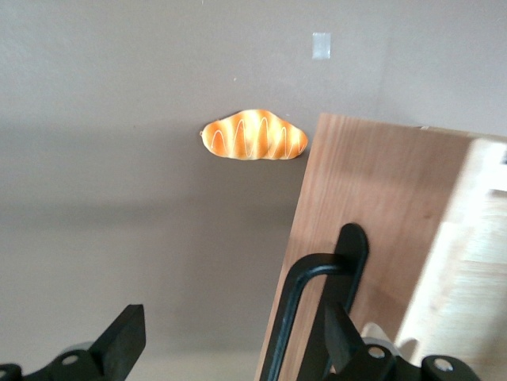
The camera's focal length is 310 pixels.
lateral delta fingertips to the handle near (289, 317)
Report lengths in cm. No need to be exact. 3cm to the right
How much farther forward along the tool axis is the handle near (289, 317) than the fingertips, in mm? 8mm
